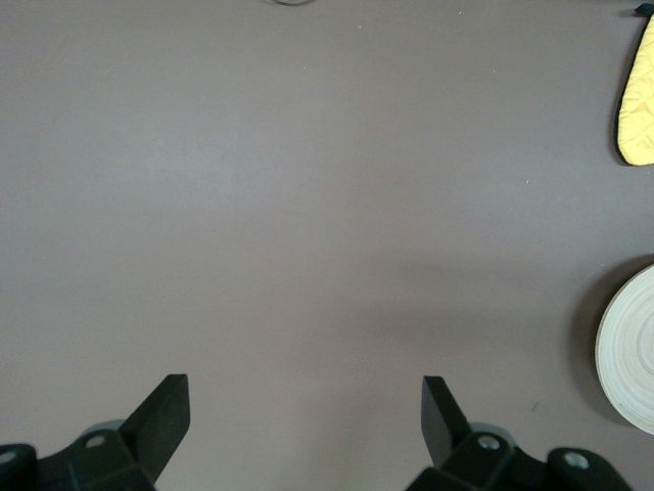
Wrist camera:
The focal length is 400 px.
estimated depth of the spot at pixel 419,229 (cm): 64
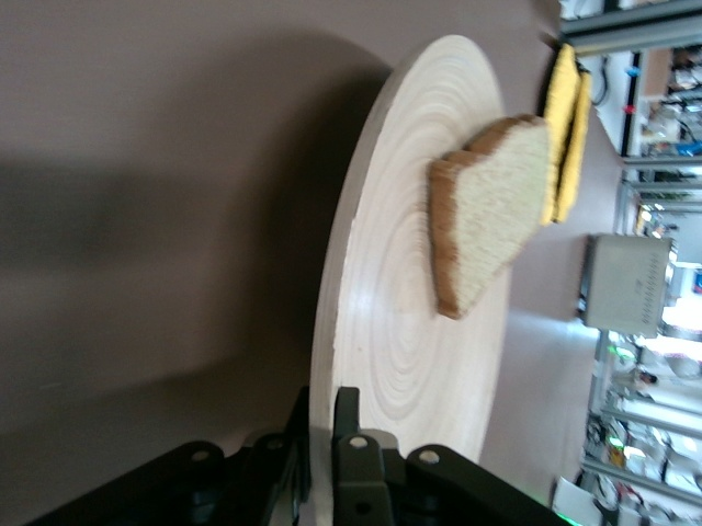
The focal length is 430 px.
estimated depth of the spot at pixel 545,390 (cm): 82
